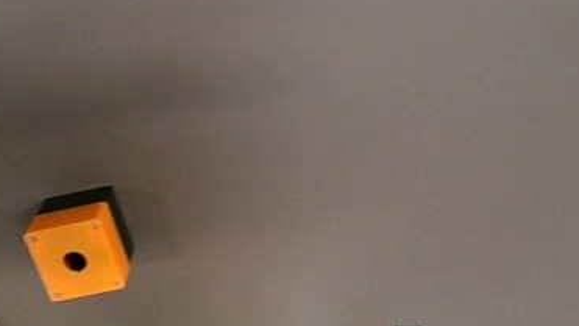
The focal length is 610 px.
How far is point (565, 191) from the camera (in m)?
0.611
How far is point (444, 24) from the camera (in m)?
0.542
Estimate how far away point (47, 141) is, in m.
0.576
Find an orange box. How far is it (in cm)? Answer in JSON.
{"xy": [77, 240], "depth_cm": 54.6}
